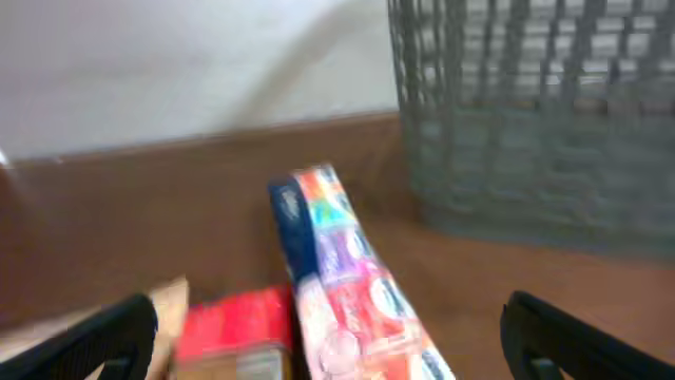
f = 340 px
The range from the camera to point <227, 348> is 22.6 cm.
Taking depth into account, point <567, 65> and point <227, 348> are 27.5 cm apart.
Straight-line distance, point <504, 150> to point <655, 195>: 11.0 cm.
